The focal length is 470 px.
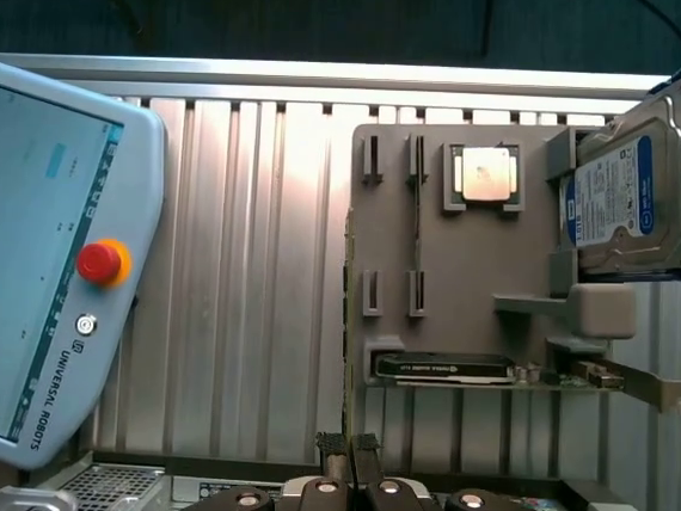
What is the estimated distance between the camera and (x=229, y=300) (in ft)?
1.283

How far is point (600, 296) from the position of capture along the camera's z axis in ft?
0.815

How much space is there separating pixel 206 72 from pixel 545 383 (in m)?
0.363

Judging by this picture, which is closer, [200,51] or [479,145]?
[479,145]

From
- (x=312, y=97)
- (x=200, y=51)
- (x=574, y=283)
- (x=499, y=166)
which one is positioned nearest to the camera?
(x=574, y=283)

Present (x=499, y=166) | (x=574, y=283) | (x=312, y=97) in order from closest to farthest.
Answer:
(x=574, y=283) → (x=499, y=166) → (x=312, y=97)

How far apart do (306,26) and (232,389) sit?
116.3cm

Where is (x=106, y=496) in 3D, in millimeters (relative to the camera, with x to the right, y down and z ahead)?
(-167, 172, 324)

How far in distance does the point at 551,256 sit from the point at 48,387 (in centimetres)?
40.9

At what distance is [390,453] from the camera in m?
0.382

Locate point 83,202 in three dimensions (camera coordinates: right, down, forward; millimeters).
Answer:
(-202, -42, 362)

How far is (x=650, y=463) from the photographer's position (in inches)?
15.10

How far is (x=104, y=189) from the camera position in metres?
0.360

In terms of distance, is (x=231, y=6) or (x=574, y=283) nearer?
(x=574, y=283)

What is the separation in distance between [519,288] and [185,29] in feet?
4.070

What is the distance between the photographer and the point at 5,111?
0.368 m

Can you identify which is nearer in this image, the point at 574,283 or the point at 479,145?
the point at 574,283

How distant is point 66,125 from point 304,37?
3.430 feet

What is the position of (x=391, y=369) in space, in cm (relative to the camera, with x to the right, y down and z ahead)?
(3.4, 7.6, 31.3)

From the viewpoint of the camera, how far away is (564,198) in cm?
37.5

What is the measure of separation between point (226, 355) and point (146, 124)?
19.4cm

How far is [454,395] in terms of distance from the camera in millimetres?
386

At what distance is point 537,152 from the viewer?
15.59 inches
